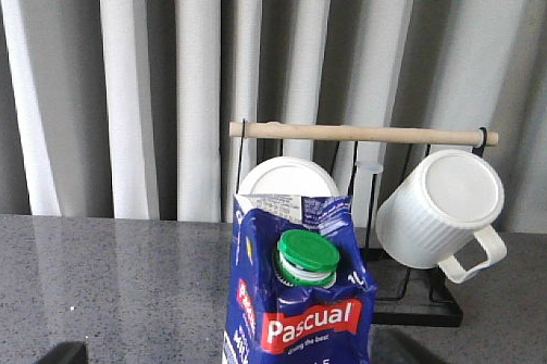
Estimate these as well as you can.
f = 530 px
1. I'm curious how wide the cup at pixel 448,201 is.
3.9 inches
